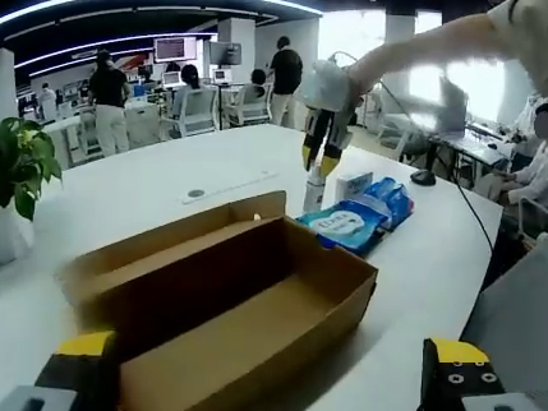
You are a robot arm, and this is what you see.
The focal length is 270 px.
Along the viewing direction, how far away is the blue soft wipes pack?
around 45.6 centimeters

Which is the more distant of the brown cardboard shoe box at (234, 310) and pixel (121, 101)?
pixel (121, 101)

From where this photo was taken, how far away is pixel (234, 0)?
around 395.6 centimeters

